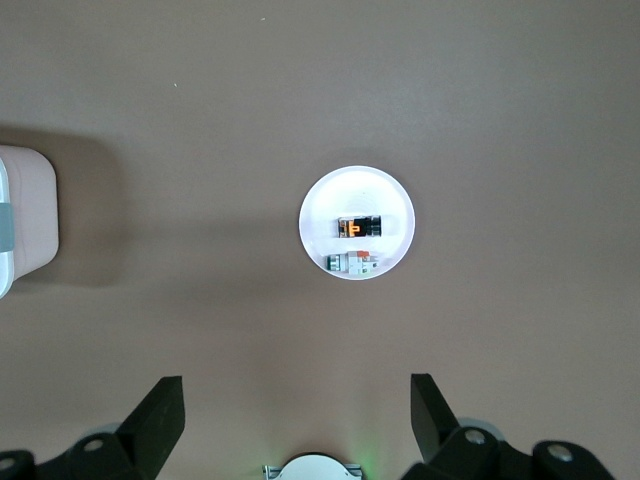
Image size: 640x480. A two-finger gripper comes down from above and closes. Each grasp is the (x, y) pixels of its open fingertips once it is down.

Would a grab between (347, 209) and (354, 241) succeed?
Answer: Yes

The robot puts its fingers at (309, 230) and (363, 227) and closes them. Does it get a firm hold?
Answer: No

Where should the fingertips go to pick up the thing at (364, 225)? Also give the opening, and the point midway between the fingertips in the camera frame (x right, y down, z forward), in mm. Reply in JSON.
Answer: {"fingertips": [[358, 209], [360, 239]], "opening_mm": 49, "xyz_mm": [60, -27, 627]}

